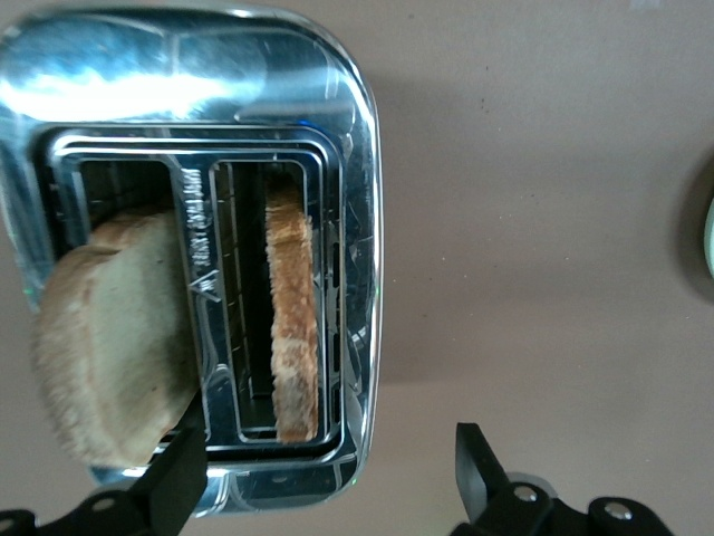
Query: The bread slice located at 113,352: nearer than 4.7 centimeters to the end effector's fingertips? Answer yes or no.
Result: no
